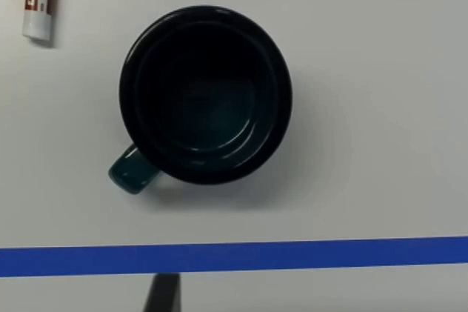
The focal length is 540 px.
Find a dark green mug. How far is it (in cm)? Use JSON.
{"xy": [204, 77], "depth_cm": 39.5}
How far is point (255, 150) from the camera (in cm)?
33.8
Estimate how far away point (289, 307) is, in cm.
45.9
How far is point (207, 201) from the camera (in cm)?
42.9
